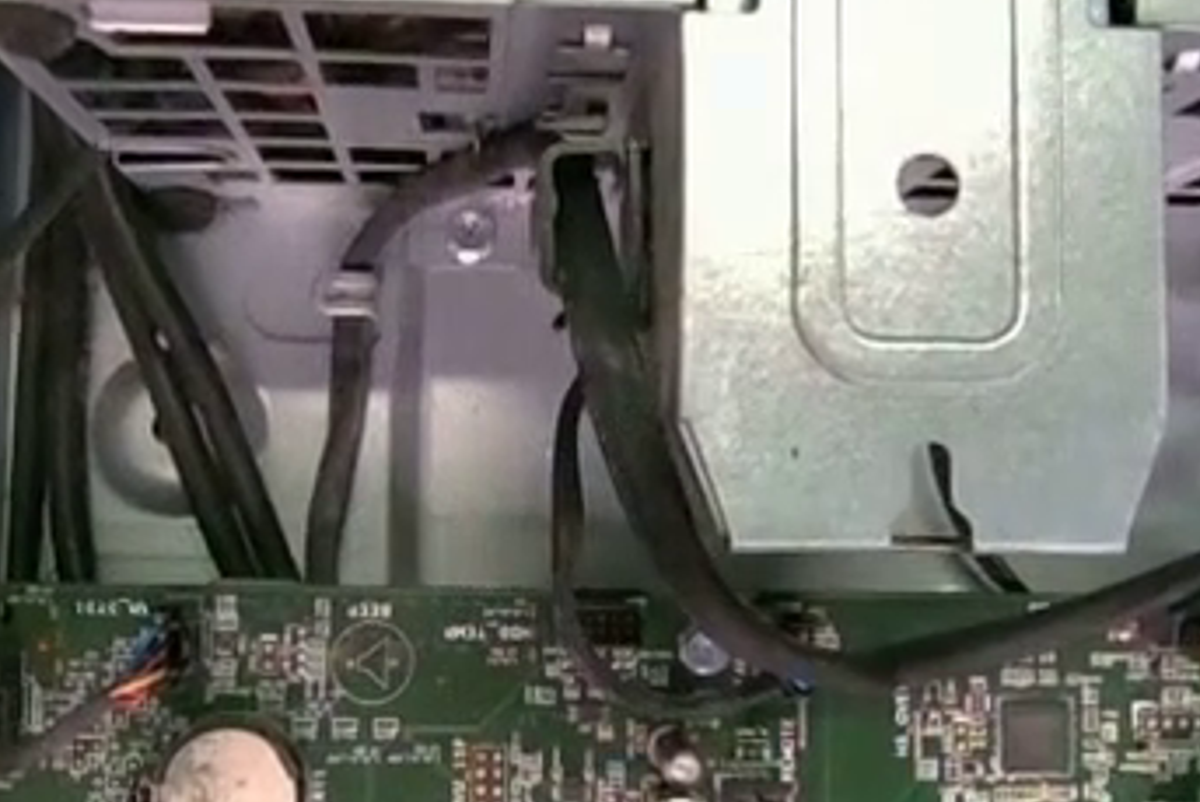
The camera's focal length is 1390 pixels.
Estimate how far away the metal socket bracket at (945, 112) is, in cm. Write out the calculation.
Actual size ≈ 4.7 cm
Endpoints: (680, 112), (1156, 112)
Size in the image = 1156 − 680 = 476 px
Distance from the camera = focal length × actual size / size in the image = 1390 × 4.7 / 476 = 13.7 cm
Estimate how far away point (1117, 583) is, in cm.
20.9
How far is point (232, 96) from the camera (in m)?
0.171
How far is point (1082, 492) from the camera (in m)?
0.134
